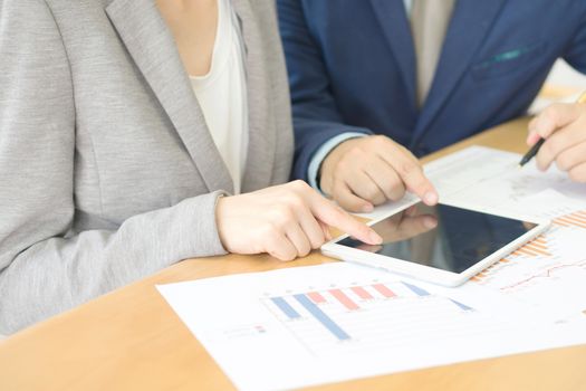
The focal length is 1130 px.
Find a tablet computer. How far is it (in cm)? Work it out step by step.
Pixel: (438, 242)
Edges: (322, 251), (547, 227)
Size in pixels = √((547 - 322)² + (251 - 227)²) = 226 px
Real size ≈ 21.0 cm
Depth = focal length × real size / size in pixels = 1130 × 21.0 / 226 = 105.0 cm
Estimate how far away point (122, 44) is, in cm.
110.9
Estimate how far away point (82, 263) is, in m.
1.035
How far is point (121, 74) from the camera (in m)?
1.089
